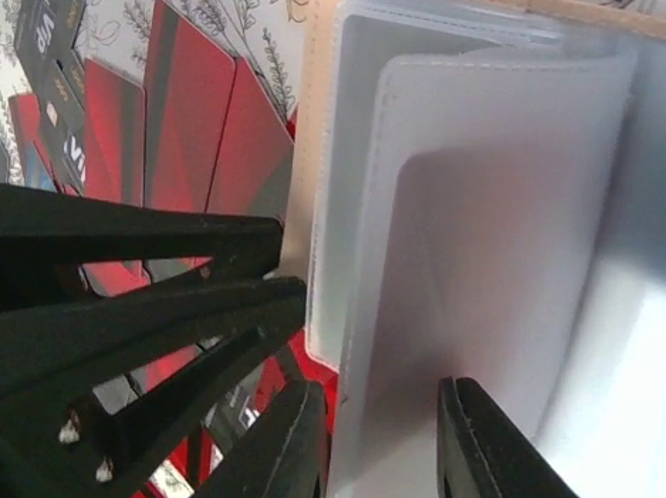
State whether the black VIP card at column 54, row 2 appears left or right of the gripper. Answer in JSON.
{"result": "left"}
What is the remaining forward travel for the fingers to reach the black VIP card at column 54, row 2 (millimeters)? Answer in JSON.
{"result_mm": 212}
Teleop question: on the wrist feed, do I drive up or down to aim at the black VIP card at column 54, row 2? Answer in JSON.
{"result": "up"}
